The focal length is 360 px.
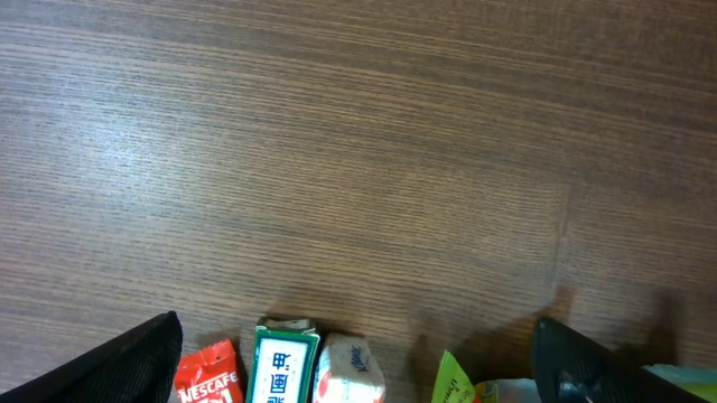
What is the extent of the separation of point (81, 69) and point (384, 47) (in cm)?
17.6

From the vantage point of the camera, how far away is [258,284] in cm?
20.8

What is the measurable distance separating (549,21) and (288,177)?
0.174m

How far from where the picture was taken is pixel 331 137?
207 mm

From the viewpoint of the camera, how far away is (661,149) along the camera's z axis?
0.207 meters

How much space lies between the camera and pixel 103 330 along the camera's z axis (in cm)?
20.8

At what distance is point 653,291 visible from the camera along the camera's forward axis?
207 mm

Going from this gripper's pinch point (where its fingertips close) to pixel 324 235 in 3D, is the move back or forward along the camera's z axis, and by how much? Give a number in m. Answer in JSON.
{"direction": "forward", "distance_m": 0.113}

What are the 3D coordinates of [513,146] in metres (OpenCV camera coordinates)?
(0.090, -0.031, 0.207)

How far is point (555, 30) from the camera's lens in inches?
8.14

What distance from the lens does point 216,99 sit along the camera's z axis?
20.8cm

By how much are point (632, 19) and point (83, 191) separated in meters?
0.331

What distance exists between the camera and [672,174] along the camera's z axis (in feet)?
0.678

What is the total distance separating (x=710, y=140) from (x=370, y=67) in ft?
0.654

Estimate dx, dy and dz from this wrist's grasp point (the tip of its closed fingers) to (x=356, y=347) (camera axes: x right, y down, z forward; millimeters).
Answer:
(1, 44, 98)

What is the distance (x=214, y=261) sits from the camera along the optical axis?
0.681 ft

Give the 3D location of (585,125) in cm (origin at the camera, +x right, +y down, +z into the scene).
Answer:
(13.2, -4.3, 20.7)

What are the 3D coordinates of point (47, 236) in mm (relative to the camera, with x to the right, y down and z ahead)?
(-178, 21, 208)

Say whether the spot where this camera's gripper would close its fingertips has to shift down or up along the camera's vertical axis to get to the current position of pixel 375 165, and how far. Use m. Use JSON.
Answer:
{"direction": "up", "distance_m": 0.055}

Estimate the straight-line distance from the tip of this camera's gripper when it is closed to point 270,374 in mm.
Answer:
111

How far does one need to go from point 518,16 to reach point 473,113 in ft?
0.203

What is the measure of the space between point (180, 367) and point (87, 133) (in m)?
0.143
